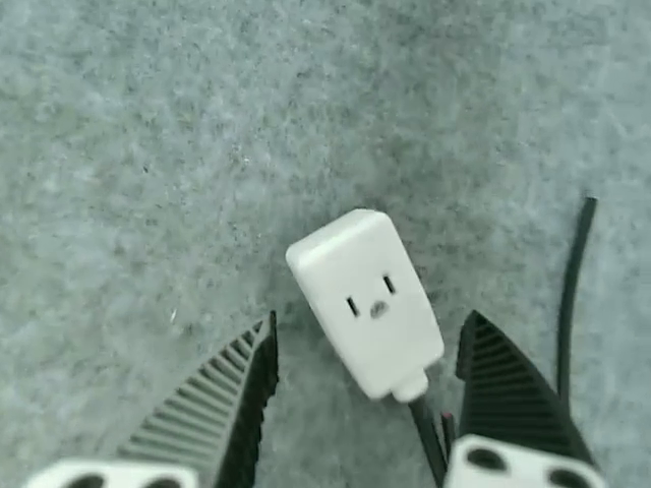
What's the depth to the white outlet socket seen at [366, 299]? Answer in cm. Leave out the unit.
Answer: 12.8
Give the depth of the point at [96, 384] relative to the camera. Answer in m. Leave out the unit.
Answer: 0.133
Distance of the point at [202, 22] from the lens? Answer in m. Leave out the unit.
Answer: 0.140
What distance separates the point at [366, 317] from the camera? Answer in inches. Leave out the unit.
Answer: 5.1
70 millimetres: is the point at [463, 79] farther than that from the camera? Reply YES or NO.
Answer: YES
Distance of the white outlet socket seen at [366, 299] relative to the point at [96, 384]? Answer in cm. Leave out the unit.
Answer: 8.2
